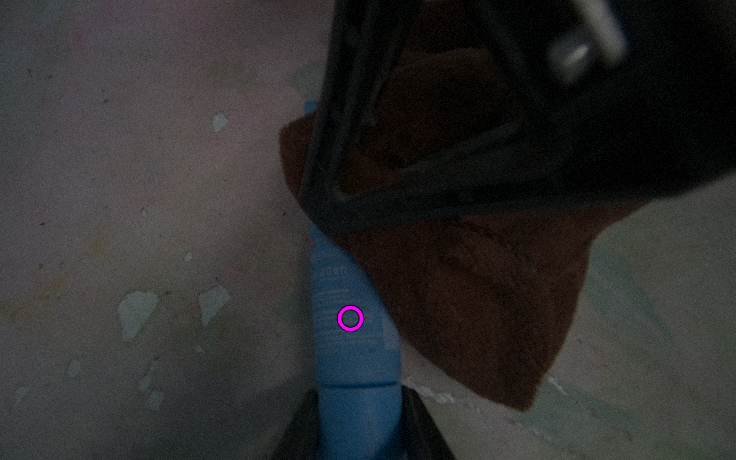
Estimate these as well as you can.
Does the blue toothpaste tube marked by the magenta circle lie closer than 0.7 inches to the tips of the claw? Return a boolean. False
